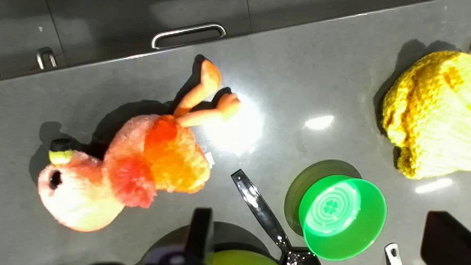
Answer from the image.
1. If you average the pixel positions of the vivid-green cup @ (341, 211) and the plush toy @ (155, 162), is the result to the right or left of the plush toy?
right
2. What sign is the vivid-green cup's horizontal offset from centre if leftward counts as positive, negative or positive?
negative
